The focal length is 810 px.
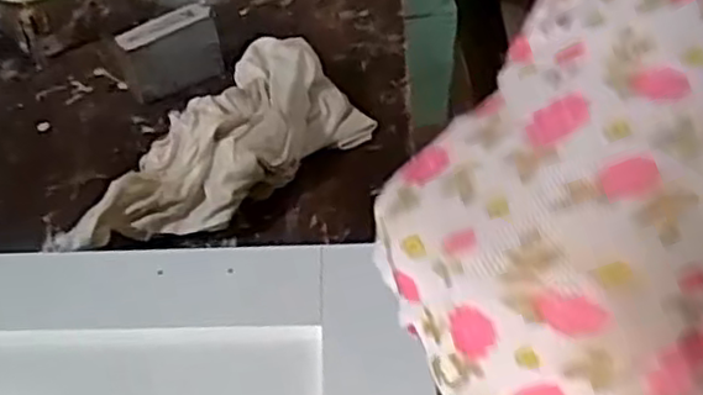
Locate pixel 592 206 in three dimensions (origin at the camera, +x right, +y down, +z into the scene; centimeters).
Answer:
(4.3, 0.2, 14.6)

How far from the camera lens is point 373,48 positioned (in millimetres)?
614

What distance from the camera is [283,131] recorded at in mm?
480

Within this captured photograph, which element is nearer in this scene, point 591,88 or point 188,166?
point 591,88

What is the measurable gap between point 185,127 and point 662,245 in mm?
372

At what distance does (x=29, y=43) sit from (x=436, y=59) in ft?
3.19

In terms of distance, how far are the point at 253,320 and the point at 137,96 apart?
28.1 centimetres

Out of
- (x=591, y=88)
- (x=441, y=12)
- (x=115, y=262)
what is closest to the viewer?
(x=591, y=88)

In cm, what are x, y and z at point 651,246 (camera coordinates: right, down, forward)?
(5.1, 0.8, 13.9)

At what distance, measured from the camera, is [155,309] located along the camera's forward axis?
337mm

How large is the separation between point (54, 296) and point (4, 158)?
0.708 ft

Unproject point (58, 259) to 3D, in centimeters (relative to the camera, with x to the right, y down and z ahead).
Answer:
(-13.2, 2.8, 35.6)

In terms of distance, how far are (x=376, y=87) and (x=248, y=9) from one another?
0.15m

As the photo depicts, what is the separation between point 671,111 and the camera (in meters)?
0.15

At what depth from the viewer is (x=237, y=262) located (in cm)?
35.6

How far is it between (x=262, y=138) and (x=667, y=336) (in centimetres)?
35.4

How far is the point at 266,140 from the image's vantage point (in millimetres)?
471

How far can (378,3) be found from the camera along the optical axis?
0.66 metres

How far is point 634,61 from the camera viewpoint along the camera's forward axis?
0.17m

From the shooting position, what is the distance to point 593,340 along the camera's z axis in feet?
0.46

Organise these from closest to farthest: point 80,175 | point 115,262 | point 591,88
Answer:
point 591,88 < point 115,262 < point 80,175

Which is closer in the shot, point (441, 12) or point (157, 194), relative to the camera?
point (157, 194)

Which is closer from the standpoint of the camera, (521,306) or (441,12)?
(521,306)
